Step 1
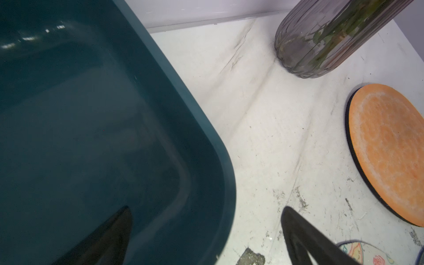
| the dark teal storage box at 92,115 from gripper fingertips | 138 mm |
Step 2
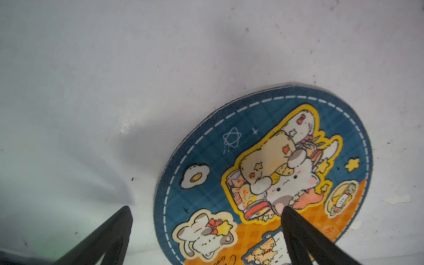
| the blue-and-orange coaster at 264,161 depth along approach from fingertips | 20 mm |
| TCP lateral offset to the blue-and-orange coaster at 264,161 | right: 37 mm |
